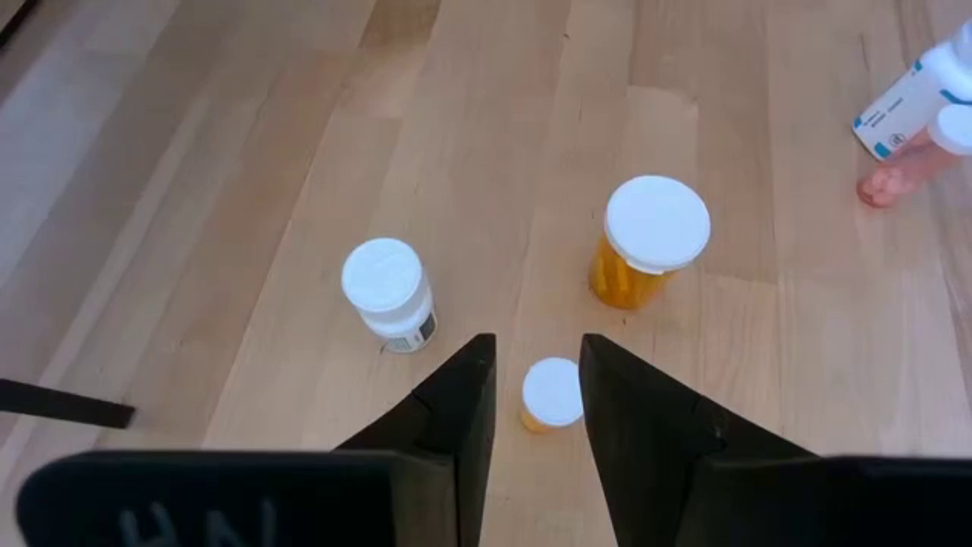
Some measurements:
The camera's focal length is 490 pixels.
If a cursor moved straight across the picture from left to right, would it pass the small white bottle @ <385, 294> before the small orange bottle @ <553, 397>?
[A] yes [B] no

[A] yes

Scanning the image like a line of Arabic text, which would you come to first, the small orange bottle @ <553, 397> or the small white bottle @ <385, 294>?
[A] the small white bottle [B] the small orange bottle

[B] the small orange bottle

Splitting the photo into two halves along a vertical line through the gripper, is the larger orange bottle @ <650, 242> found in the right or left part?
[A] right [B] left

[A] right

